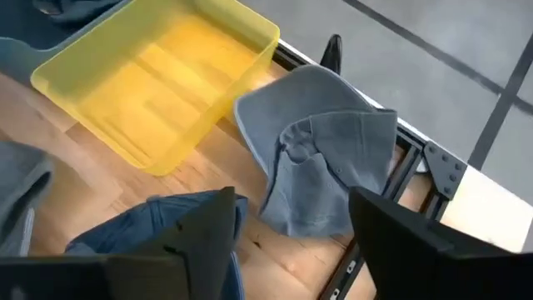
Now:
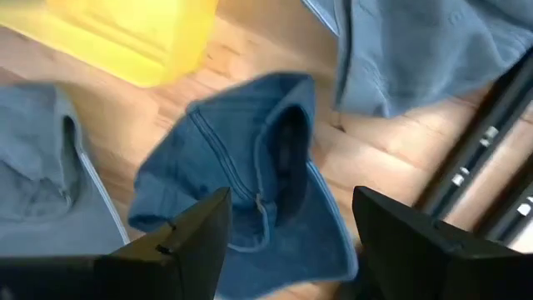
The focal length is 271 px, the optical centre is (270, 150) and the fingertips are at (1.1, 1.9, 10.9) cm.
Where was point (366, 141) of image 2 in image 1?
[273, 258]
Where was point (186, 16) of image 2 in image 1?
[176, 142]
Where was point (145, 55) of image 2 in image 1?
[132, 156]
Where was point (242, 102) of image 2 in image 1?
[196, 202]
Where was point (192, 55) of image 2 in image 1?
[171, 165]
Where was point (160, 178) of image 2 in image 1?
[93, 248]
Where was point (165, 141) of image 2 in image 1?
[115, 219]
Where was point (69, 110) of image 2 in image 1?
[53, 170]
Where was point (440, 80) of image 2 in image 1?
[322, 219]
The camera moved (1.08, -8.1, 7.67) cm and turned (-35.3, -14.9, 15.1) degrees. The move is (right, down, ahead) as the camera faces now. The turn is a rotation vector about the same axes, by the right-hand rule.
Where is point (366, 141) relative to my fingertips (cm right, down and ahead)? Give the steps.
Same point in image 1: (273, 258)
Lens distortion: small
Without the rotation = (273, 258) rotated by (35.3, 14.9, -15.1) degrees = (351, 72)
Parallax in y = 72 - 141 = -69 px
Pixels from centre = 72 - 150 = -78 px
Depth = (focal length * move down - pixels from centre * move ahead) / parallax = (271 * (-8.1) - (-78) * 7.67) / (-69) = (-2195.1 - (-598.26)) / (-69) = -1596.84 / (-69) = 23.1 cm
Right of the camera = (x - centre x) * depth / focal length = (366 - 270) * 23.1 / 271 = 8.2 cm
Down from the camera = (y - centre y) * depth / focal length = (141 - 150) * 23.1 / 271 = -0.8 cm
Offset = (right, down, depth) - fingertips = (8.2, -0.8, 23.1) - (1.1, 1.9, 10.9) = (7.1, -2.7, 12.2) cm
Between the fingers? no
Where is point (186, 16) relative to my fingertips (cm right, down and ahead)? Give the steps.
Same point in image 1: (176, 142)
Lens distortion: small
Without the rotation = (176, 142) rotated by (35.3, 14.9, -15.1) degrees = (217, -24)
Parallax in y = -24 - 16 = -40 px
Pixels from centre = -24 - 150 = -174 px
Depth = (focal length * move down - pixels from centre * move ahead) / parallax = (271 * (-8.1) - (-174) * 7.67) / (-40) = (-2195.1 - (-1334.58)) / (-40) = -860.52 / (-40) = 21.5 cm
Right of the camera = (x - centre x) * depth / focal length = (186 - 270) * 21.5 / 271 = -6.7 cm
Down from the camera = (y - centre y) * depth / focal length = (16 - 150) * 21.5 / 271 = -10.6 cm
Offset = (right, down, depth) - fingertips = (-6.7, -10.6, 21.5) - (1.1, 1.9, 10.9) = (-7.8, -12.5, 10.6) cm
Between the fingers? no
